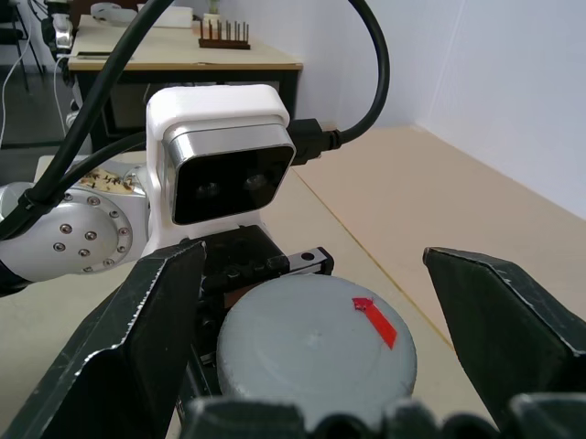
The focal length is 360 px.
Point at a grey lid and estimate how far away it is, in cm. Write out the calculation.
Pixel: (296, 343)
Edge pixels: (227, 313), (412, 390)
Span in pixels = √((412 − 227)² + (390 − 313)²) = 200 px
Actual span ≈ 5.1 cm
Distance = focal length × actual span / span in pixels = 360 × 5.1 / 200 = 9.2 cm
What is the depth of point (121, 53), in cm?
11.5
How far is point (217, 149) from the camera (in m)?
0.107
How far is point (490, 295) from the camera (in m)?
0.074
